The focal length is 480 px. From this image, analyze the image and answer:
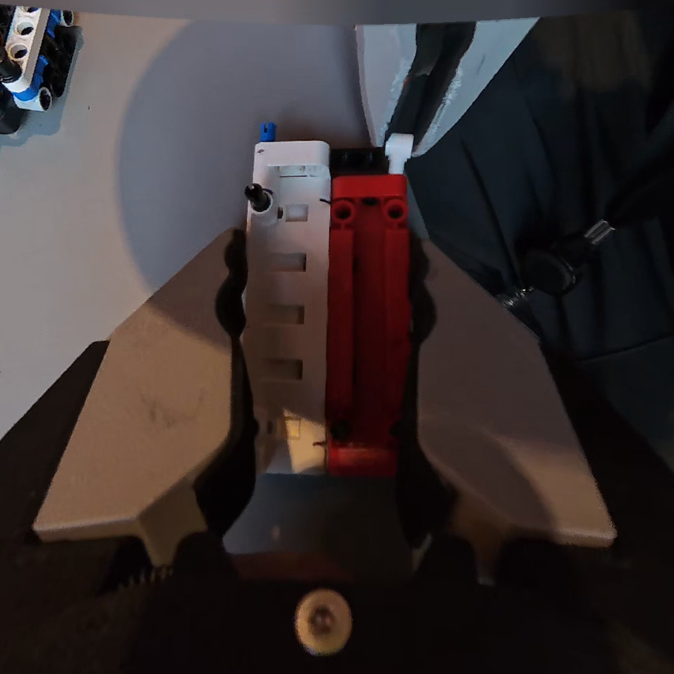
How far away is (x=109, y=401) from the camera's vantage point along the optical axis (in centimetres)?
8.1

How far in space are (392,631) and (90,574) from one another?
1.41 inches

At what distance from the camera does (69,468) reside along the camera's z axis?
0.235ft

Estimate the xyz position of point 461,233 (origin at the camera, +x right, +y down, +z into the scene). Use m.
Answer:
(0.050, -0.043, 0.189)

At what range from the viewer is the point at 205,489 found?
71 millimetres

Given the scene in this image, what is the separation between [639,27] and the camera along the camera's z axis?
214mm

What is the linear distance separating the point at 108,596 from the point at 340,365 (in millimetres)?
90

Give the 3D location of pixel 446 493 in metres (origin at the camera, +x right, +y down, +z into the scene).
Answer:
(0.015, 0.021, 0.071)

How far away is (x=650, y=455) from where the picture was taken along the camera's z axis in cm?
7.5

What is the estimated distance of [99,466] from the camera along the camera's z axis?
0.236 ft

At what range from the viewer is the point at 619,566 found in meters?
0.06

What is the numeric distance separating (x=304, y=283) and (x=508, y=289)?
10.5 cm

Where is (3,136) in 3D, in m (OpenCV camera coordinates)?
(-0.110, -0.067, 0.150)

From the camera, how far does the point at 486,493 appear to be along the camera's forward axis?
0.227 ft

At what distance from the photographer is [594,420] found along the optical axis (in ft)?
0.26
